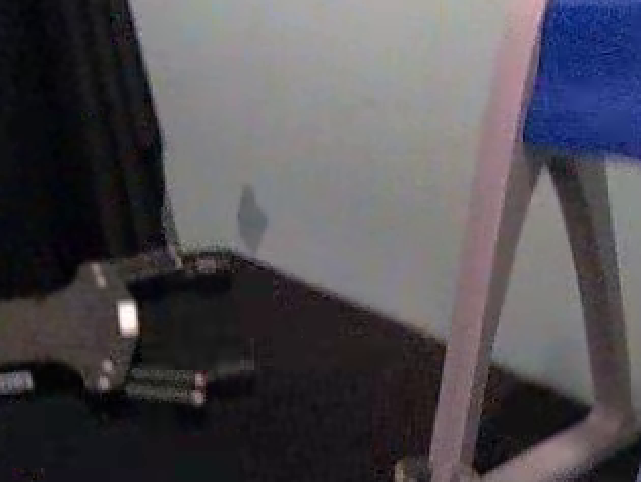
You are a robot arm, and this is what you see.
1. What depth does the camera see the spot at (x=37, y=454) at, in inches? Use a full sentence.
From the lens, the spot at (x=37, y=454) is about 20.7 inches away.
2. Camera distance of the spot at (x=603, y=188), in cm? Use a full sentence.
From where the picture was taken, the spot at (x=603, y=188) is about 40.5 centimeters away.
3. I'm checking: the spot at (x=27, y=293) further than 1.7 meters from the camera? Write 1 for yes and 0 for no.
0
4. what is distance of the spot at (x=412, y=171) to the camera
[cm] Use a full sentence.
Along the camera's viewing axis, the spot at (x=412, y=171) is 64.2 centimeters out.
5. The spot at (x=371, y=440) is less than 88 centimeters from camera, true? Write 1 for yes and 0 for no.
1
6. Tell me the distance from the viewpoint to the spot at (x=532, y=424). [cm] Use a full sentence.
The spot at (x=532, y=424) has a depth from the camera of 51.2 centimeters.
